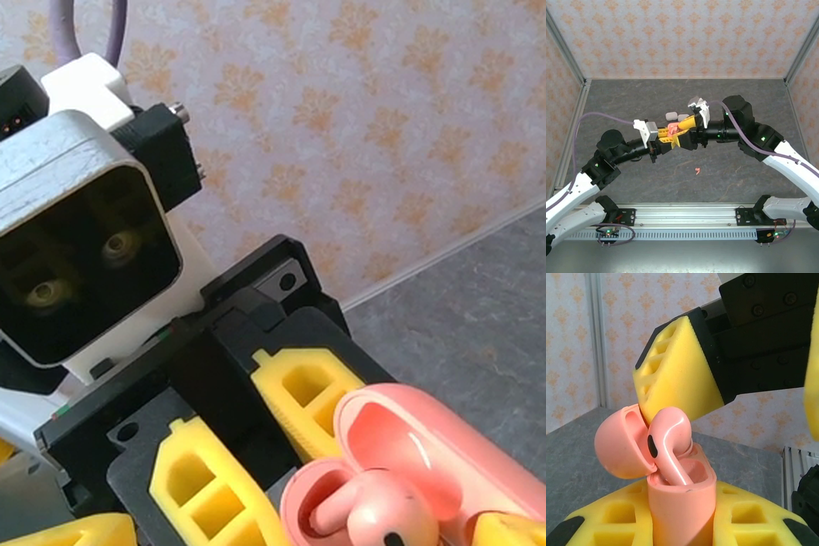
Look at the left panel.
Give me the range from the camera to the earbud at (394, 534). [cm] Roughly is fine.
Around 9 centimeters.
